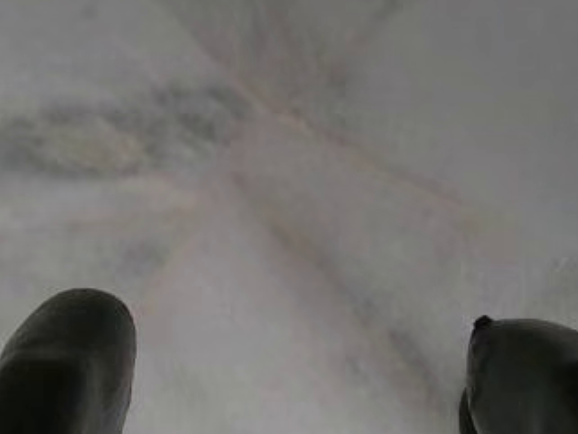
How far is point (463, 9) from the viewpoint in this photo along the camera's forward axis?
0.687 metres

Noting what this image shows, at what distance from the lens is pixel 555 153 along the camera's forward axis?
2.170 ft

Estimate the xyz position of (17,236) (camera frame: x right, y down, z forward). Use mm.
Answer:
(-273, 20, 726)

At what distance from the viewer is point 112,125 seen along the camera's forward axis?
0.723 metres

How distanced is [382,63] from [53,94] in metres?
0.330

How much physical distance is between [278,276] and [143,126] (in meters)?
0.199

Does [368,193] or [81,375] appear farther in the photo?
[368,193]

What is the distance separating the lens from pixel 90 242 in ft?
2.338

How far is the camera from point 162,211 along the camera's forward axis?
2.314 feet

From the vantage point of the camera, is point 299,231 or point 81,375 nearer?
point 81,375

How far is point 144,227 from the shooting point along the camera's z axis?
0.706m

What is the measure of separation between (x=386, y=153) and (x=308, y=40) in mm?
131

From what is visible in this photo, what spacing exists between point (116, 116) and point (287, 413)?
1.092 ft

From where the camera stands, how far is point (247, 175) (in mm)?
698

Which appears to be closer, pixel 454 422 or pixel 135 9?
pixel 454 422

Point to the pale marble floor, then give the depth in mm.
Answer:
[197,152], 707 mm

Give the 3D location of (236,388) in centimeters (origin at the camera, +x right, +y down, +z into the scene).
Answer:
(-4.7, 16.1, 67.7)

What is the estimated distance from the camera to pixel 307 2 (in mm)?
708
